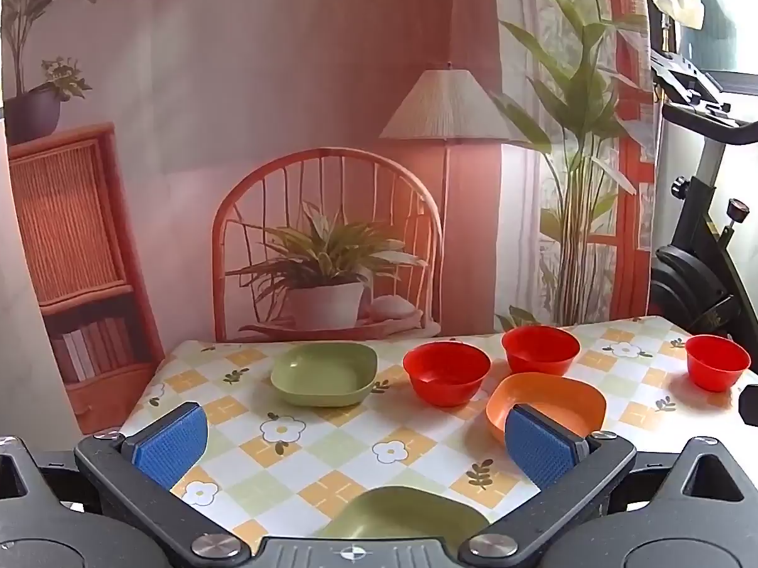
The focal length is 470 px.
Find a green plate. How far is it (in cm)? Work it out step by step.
Position in the image: (316, 375)
Opposite edges: (271, 374), (375, 374)
Apparent size = 375 - 271 = 104 px
Physical size ~ 15.3 cm
Depth = focal length * physical size / apparent size = 470 * 15.3 / 104 = 69.1 cm
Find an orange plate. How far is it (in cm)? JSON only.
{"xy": [577, 405], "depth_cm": 56.9}
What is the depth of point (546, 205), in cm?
87.7
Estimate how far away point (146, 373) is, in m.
0.875
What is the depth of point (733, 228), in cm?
78.4
